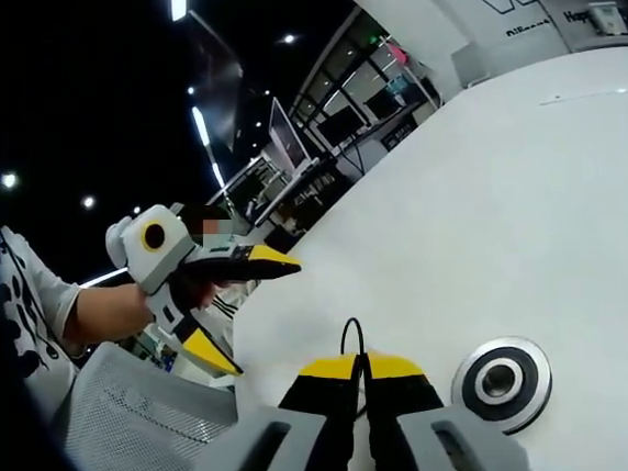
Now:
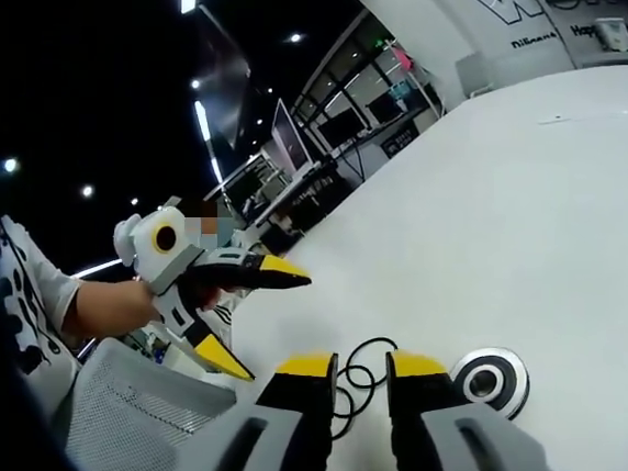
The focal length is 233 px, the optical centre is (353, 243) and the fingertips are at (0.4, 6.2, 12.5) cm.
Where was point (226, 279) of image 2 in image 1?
[218, 274]
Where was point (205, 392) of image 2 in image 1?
[209, 397]
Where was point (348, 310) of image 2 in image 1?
[348, 302]
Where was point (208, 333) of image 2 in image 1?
[195, 328]
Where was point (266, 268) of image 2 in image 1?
[254, 258]
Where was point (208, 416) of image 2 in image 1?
[208, 420]
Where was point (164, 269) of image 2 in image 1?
[154, 268]
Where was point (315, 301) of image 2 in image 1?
[315, 294]
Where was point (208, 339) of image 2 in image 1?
[195, 334]
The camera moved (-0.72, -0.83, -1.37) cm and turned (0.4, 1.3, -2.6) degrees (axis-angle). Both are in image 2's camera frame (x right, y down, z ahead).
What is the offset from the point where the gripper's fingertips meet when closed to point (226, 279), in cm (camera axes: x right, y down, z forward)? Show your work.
In image 1: (218, 274)
Lens distortion: too large to triangulate
Depth ≈ 20.3 cm
Right of the camera ≈ -12.5 cm
Down from the camera ≈ 3.6 cm
From the fingertips = (right, down, depth) - fingertips = (-12.5, 3.6, 20.3) - (0.4, 6.2, 12.5) = (-12.9, -2.6, 7.8) cm
Would closing now pinch that exact spot? no
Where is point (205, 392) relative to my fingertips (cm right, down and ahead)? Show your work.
In image 1: (209, 397)
Lens distortion: too large to triangulate
Depth ≈ 19.5 cm
Right of the camera ≈ -17.8 cm
Down from the camera ≈ 18.0 cm
From the fingertips = (right, down, depth) - fingertips = (-17.8, 18.0, 19.5) - (0.4, 6.2, 12.5) = (-18.2, 11.8, 7.0) cm
Would closing now pinch that exact spot? no
